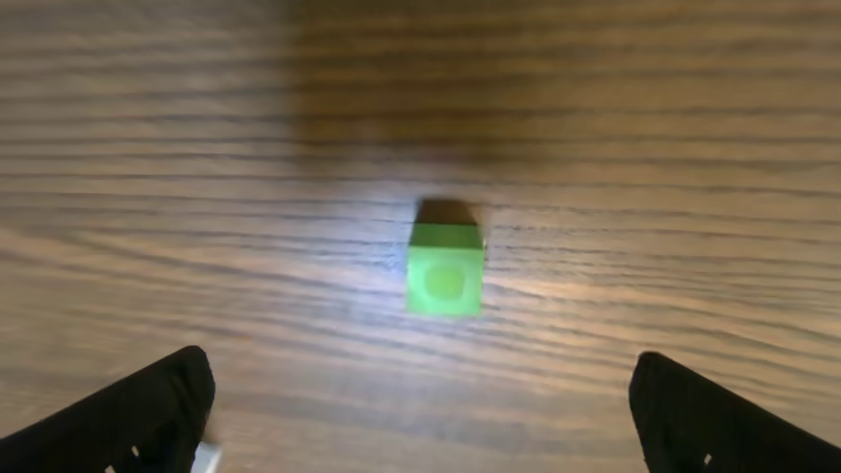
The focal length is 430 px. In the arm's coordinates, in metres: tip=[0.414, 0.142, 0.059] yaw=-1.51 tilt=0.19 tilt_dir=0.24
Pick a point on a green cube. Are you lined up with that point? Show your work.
Green cube: pixel (444, 271)
Spot straight below the gripper: (427, 284)
Gap right in the image ≈ 0.005 m
Gap up in the image ≈ 0.005 m
Image right, in the arm's axes = (cos(yaw), sin(yaw)) = (cos(-1.51), sin(-1.51)) = (0.061, -0.998)
Image up, in the arm's axes = (-sin(yaw), cos(yaw)) = (0.998, 0.061)
Move = gap right × image right + gap up × image up = 0.005 × (0.061, -0.998) + 0.005 × (0.998, 0.061) = (0.005, -0.005) m
Goal = tip + move = (0.414, 0.142) + (0.005, -0.005) = (0.419, 0.137) m
Distance to move = √(0.005² + (-0.005)²) = 0.007 m
Lined up (within 0.02 m)? 0.007 < 0.02, so yes
